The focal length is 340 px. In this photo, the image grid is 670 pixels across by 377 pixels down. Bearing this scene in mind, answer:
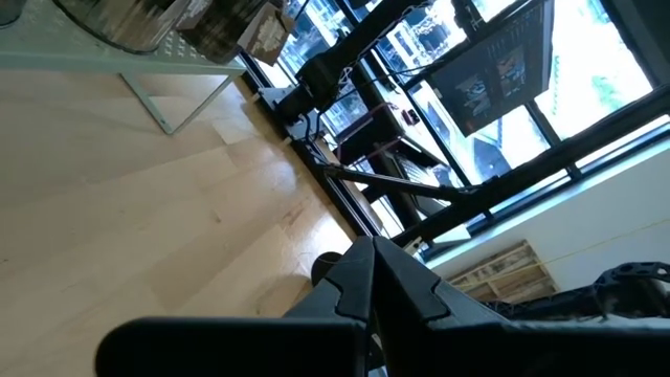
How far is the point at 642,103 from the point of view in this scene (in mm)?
537

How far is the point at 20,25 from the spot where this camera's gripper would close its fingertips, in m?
0.232

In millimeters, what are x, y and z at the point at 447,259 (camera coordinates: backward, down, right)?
(-3496, 696, 1129)

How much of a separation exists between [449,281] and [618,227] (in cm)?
151.0

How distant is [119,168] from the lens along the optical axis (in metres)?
0.351

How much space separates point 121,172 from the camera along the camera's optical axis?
0.351 metres

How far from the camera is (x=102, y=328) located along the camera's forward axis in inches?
10.29

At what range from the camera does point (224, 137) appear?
534 mm

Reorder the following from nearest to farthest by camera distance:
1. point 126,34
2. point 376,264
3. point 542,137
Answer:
point 376,264
point 126,34
point 542,137

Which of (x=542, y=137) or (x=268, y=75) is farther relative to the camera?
(x=542, y=137)

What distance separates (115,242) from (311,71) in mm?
455

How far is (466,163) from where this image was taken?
3281 mm

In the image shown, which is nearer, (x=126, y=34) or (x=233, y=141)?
(x=126, y=34)

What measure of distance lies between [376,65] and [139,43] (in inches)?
40.94

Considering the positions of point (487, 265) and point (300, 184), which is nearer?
point (300, 184)

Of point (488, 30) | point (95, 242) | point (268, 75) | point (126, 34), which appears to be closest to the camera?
point (126, 34)

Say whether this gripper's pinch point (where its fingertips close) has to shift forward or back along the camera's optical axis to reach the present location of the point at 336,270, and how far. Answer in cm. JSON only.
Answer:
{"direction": "back", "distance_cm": 3.1}

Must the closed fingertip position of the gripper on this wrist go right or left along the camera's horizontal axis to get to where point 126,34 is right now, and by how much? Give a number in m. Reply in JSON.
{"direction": "left", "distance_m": 0.160}

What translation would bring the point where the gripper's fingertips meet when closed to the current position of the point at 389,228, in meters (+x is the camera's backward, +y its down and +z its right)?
(-0.820, 0.082, 0.131)

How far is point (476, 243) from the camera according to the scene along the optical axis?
337.9cm

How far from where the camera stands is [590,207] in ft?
9.521

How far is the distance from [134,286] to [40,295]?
66 mm

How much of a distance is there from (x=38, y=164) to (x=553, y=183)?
150.74 inches

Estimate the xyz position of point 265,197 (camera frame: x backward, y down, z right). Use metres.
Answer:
(-0.536, 0.009, -0.115)

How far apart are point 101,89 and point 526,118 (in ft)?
10.892

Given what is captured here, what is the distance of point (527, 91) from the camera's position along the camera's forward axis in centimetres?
131.9

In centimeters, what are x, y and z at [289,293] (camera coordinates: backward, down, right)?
(-45.8, 13.8, -6.6)
